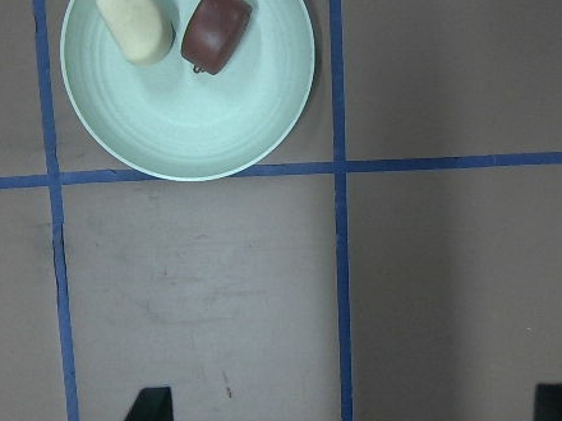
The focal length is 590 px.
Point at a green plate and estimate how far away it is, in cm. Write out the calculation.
Location: (179, 124)
Endpoints: (60, 52), (313, 52)
Apparent size = 313 - 60 = 253 px
Actual size ~ 20.0 cm
Distance from the camera = focal length * actual size / apparent size = 590 * 20.0 / 253 = 46.6 cm
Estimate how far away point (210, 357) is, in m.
0.52
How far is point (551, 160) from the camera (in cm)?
50.0
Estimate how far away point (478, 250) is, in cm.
50.9
